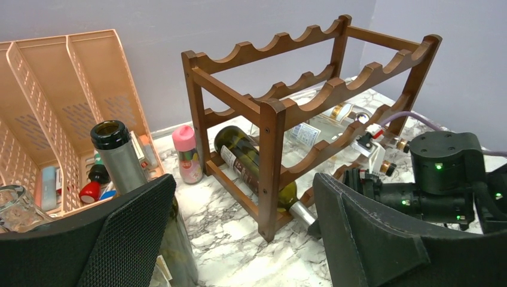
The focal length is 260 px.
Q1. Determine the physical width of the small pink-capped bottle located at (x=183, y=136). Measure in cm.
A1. Roughly 3.7 cm

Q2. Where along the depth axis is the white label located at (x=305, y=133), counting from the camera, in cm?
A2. Roughly 58.8 cm

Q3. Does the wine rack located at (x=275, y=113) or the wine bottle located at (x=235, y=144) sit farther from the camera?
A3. The wine bottle

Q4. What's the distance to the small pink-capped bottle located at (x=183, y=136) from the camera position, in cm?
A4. Roughly 48.3 cm

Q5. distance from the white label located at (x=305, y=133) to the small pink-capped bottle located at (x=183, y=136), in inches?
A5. Roughly 10.6 in

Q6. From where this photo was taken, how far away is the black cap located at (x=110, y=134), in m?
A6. Roughly 0.207 m

